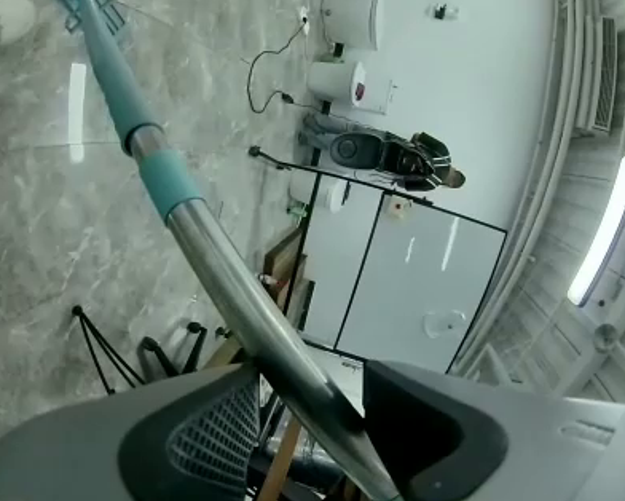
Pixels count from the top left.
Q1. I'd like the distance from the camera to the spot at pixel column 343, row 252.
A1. about 9.9 ft

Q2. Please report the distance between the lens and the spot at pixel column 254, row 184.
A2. about 5.1 ft

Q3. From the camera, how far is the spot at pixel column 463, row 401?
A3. about 0.2 ft

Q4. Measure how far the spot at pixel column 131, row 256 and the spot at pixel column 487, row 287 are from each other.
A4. about 6.6 ft

